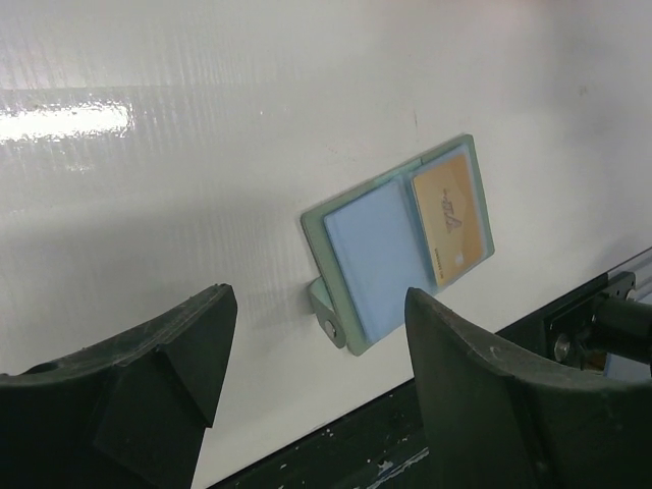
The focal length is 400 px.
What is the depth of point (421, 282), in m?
0.286
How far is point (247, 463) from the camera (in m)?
0.238
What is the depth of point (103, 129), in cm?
17.8
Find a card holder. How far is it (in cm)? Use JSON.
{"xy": [377, 236], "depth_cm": 26.2}
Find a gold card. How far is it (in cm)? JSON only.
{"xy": [444, 193], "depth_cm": 28.9}
